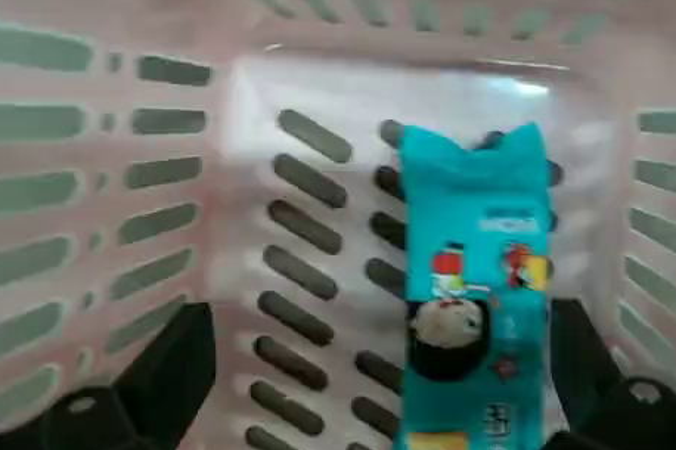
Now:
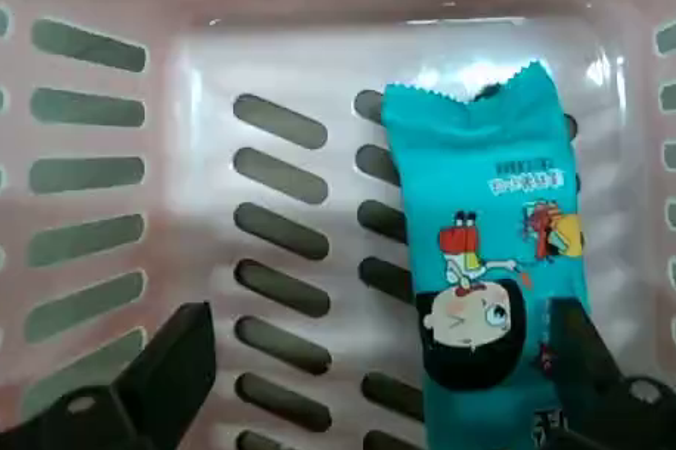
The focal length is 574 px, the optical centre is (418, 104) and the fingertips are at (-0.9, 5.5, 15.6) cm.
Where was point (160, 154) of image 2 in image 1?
[214, 152]
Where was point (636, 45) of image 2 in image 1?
[622, 117]
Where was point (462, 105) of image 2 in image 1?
[465, 153]
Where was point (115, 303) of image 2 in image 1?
[171, 272]
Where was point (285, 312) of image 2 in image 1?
[300, 292]
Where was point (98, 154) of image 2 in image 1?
[170, 156]
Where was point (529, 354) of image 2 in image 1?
[489, 359]
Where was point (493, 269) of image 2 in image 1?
[471, 290]
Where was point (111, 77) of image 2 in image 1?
[186, 94]
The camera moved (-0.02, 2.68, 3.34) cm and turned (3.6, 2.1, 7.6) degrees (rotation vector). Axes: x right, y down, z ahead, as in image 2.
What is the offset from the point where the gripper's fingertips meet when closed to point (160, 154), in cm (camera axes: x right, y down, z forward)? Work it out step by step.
In image 1: (214, 152)
Lens distortion: small
Without the rotation = (214, 152) rotated by (-3.6, -2.1, -7.6) degrees = (199, 218)
Disparity in y = 218 - 154 = 64 px
Pixels from centre = 218 - 104 = 114 px
Depth = (focal length * move down - pixels from centre * move ahead) / disparity = (574 * 2.68 - 114 * 3.34) / 64 = (1538.32 - 380.76) / 64 = 1157.56 / 64 = 18.1 cm
Right of the camera = (x - centre x) * depth / focal length = (160 - 418) * 18.1 / 574 = -8.1 cm
Down from the camera = (y - centre y) * depth / focal length = (154 - 104) * 18.1 / 574 = 1.6 cm
Offset = (right, down, depth) - fingertips = (-8.1, 1.6, 18.1) - (-0.9, 5.5, 15.6) = (-7.2, -3.9, 2.5) cm
If I closed now, would that point be between the fingertips? no
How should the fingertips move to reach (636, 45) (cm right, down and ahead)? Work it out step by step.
In image 1: (622, 117)
Lens distortion: small
Without the rotation = (622, 117) rotated by (-3.6, -2.1, -7.6) degrees = (601, 127)
Disparity in y = 127 - 45 = 82 px
Pixels from centre = 127 - 104 = 23 px
Depth = (focal length * move down - pixels from centre * move ahead) / disparity = (574 * 2.68 - 23 * 3.34) / 82 = (1538.32 - 76.82) / 82 = 1461.5 / 82 = 17.8 cm
Right of the camera = (x - centre x) * depth / focal length = (636 - 418) * 17.8 / 574 = 6.8 cm
Down from the camera = (y - centre y) * depth / focal length = (45 - 104) * 17.8 / 574 = -1.8 cm
Offset = (right, down, depth) - fingertips = (6.8, -1.8, 17.8) - (-0.9, 5.5, 15.6) = (7.7, -7.3, 2.2) cm
If I closed now, would that point be between the fingertips? no
